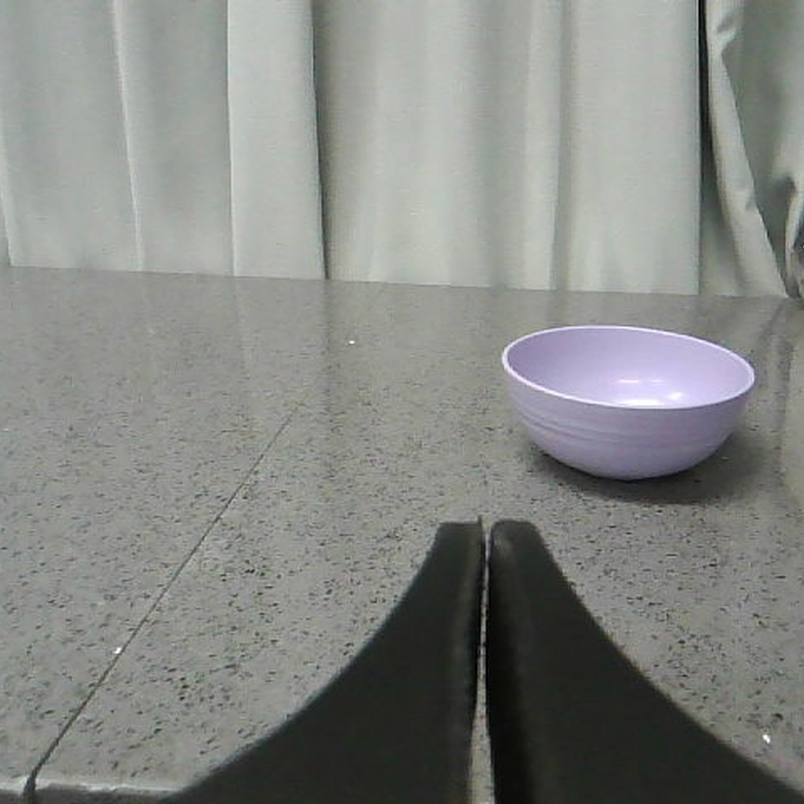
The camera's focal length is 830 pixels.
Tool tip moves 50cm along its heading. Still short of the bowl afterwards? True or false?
False.
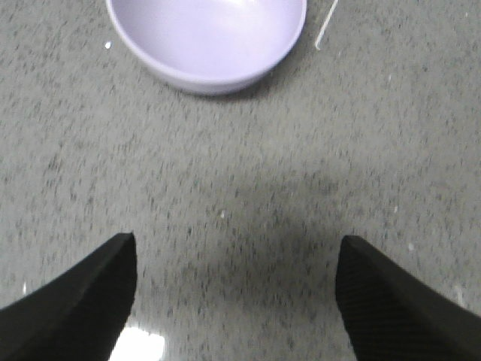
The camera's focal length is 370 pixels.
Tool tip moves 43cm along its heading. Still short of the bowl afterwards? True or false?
False.
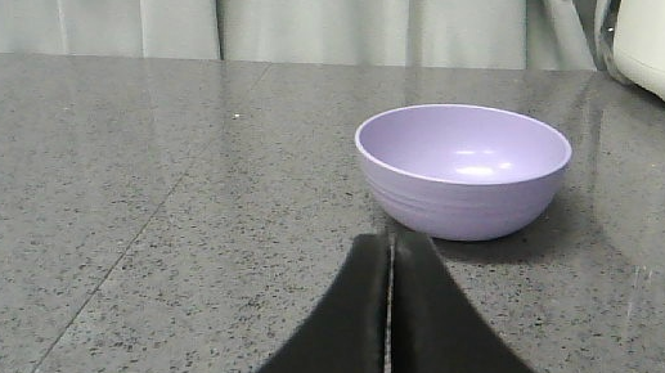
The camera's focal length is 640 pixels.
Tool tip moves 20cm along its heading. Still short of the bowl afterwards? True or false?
True.
